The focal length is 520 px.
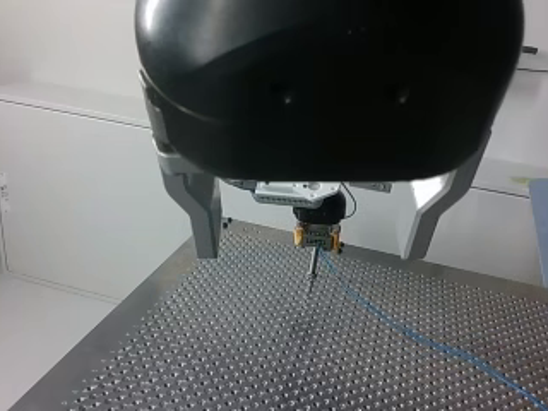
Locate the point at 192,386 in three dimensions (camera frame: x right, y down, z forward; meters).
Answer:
(-0.100, 0.223, 0.636)

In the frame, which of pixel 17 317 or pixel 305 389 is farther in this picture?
pixel 17 317

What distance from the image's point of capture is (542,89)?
1481 millimetres

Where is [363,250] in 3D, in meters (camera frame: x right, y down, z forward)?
(0.179, 0.090, 1.033)

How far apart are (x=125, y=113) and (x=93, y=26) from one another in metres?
0.348

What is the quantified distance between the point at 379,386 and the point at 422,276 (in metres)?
0.336

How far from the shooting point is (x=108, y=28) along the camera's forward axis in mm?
1755

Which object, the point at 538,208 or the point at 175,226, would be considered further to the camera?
the point at 175,226

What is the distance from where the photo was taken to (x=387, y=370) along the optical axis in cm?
70.5

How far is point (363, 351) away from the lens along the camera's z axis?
2.417ft

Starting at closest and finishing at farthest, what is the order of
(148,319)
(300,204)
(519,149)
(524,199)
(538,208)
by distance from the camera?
(300,204) → (148,319) → (538,208) → (524,199) → (519,149)

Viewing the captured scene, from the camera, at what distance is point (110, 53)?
5.861 ft

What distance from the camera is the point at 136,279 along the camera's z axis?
6.130ft

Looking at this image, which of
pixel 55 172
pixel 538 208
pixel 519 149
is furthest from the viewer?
pixel 55 172

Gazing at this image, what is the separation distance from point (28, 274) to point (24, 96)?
2.269ft

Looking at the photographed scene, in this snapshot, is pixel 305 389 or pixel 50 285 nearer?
pixel 305 389

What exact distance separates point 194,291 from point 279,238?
10.29 inches

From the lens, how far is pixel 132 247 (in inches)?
71.49

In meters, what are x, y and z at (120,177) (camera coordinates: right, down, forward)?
(-0.504, -0.093, 1.714)

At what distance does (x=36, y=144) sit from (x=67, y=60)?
0.324m

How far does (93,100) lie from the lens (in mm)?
1770

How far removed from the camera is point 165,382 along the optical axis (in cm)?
63.7

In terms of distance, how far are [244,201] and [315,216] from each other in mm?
931
